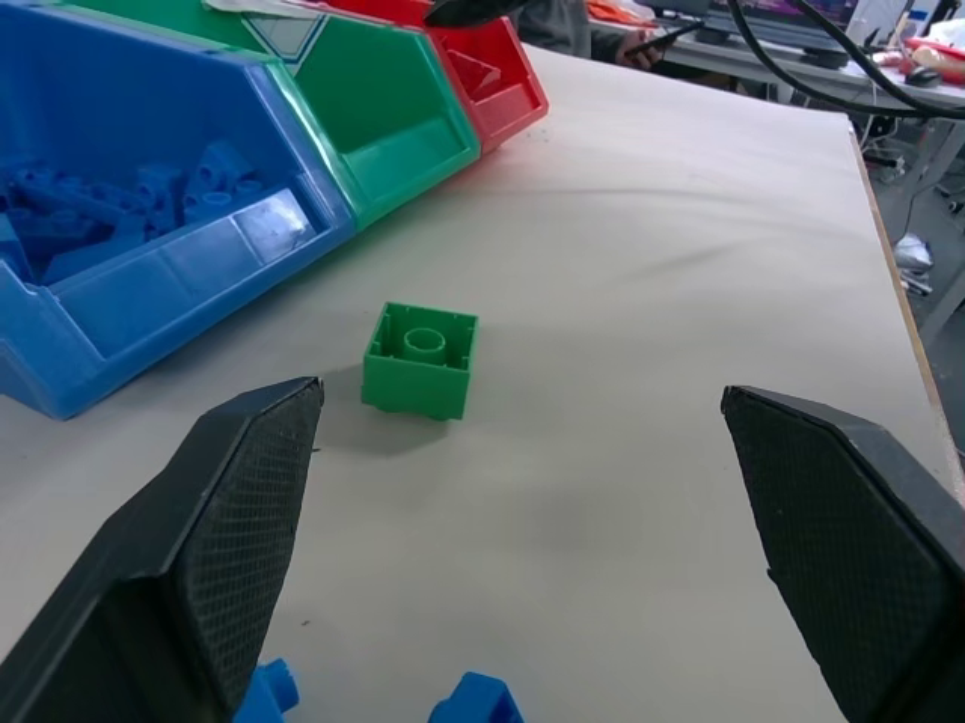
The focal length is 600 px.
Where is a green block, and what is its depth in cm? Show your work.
Location: (416, 369)
Opposite edges: (366, 353), (471, 369)
Apparent span = √((471 - 366)² + (369 - 353)²) = 106 px
Actual span ≈ 3.3 cm
Distance = focal length · actual span / apparent span = 600 · 3.3 / 106 = 18.7 cm
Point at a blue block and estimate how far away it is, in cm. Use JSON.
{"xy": [480, 699], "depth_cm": 11.2}
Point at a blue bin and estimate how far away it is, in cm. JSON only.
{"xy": [156, 264], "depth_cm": 17.2}
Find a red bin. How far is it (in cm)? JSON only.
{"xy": [507, 113], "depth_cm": 36.6}
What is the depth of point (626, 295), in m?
0.275
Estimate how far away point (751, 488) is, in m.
0.096
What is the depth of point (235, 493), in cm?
6.7
